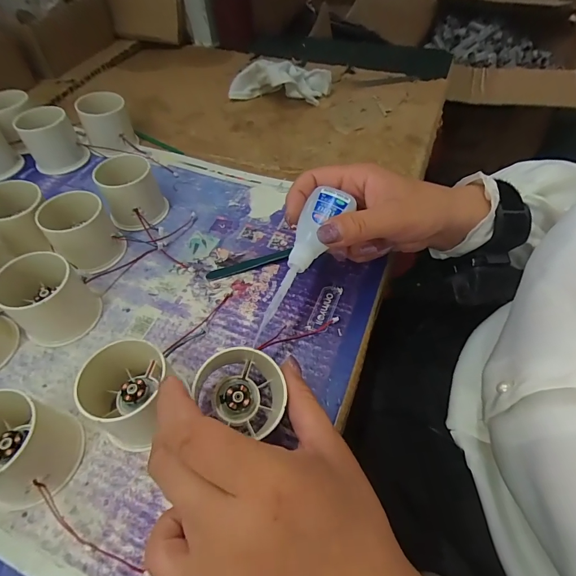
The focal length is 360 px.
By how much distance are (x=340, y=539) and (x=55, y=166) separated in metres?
0.436

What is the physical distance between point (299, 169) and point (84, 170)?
0.787ft

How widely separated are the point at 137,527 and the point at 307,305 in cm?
18.1

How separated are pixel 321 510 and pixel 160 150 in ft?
1.353

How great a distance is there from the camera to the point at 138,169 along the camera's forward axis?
0.340 m

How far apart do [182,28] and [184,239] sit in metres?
0.566

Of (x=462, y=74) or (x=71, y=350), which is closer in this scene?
(x=71, y=350)

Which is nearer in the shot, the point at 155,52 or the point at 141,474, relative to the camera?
the point at 141,474

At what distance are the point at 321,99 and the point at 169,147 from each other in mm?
226

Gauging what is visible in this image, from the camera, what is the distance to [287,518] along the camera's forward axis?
13.6 cm

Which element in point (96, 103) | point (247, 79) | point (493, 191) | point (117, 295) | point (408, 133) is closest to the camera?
point (493, 191)

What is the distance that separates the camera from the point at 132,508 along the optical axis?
20.7 centimetres

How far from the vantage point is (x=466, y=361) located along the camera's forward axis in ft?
0.984

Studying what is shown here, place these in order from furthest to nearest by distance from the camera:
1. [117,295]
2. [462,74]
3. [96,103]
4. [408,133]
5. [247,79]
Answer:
[462,74] → [247,79] → [408,133] → [96,103] → [117,295]

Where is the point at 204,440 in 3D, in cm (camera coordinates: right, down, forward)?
(-3.4, 6.3, 14.7)

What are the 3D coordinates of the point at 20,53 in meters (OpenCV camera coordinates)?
(-0.381, -0.334, 0.507)

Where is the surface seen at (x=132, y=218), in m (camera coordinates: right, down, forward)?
(-0.147, -0.066, 0.336)

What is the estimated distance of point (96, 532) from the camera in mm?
201

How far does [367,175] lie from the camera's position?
0.836 ft

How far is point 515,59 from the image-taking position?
1.395 meters

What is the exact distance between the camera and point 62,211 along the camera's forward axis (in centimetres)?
31.3

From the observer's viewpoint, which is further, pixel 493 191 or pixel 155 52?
pixel 155 52

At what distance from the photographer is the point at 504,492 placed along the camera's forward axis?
0.233 meters
